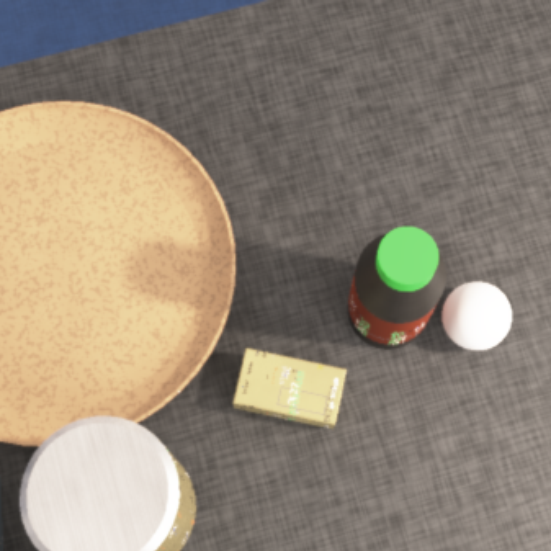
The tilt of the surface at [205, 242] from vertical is 73°.
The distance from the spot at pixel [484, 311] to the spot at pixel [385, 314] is 2.8 inches.
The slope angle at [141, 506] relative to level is 0°.
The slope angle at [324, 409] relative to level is 0°.
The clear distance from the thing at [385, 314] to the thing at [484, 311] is 0.3 inches.
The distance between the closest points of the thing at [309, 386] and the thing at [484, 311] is 2.5 inches.
